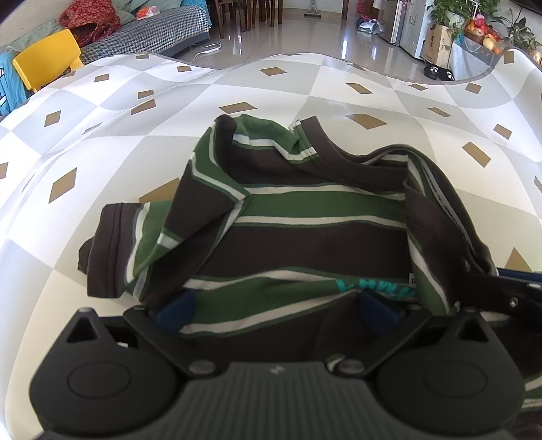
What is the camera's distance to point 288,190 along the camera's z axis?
0.578ft

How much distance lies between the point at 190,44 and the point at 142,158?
1759 mm

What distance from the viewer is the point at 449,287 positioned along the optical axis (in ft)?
0.38

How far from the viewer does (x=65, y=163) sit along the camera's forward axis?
0.828ft

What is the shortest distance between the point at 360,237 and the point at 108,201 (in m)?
0.23

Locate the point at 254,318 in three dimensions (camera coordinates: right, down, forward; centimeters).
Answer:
(-1.2, 4.8, 13.5)

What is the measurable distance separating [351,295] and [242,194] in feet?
0.30

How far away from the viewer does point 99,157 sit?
9.88 inches

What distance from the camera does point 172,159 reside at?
0.780ft

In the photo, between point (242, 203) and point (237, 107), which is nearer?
point (242, 203)

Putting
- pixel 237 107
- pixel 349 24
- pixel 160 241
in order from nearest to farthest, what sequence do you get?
pixel 160 241 → pixel 237 107 → pixel 349 24

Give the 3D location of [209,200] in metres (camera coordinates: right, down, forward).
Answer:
(-0.038, -0.019, 0.141)

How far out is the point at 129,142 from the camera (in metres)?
0.26

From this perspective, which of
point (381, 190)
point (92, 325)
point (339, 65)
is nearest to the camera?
point (92, 325)

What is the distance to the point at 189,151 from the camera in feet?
0.80

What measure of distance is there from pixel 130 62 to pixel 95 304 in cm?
78.0

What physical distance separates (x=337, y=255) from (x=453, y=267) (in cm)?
7.3

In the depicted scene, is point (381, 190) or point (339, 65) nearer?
point (381, 190)

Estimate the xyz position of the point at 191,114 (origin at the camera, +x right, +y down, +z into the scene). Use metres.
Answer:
(-0.116, -0.164, 0.306)

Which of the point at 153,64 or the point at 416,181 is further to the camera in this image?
the point at 153,64

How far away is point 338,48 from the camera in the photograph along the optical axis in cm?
161.5

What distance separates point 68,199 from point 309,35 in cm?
257.7

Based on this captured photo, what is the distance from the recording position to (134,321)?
0.252 ft
